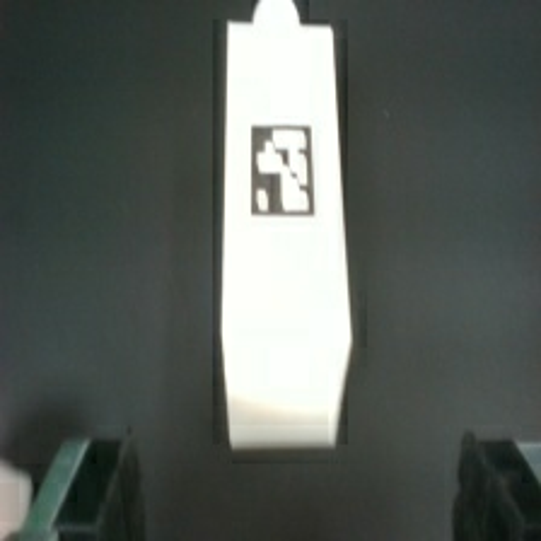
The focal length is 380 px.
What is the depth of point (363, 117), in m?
0.163
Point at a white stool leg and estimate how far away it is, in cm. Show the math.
Pixel: (291, 242)
Edge pixels: (223, 224), (344, 224)
Apparent size = 344 - 223 = 121 px
Actual size ≈ 3.5 cm
Depth = focal length * actual size / apparent size = 380 * 3.5 / 121 = 11.0 cm
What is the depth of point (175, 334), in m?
0.136
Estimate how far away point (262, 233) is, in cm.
10.9
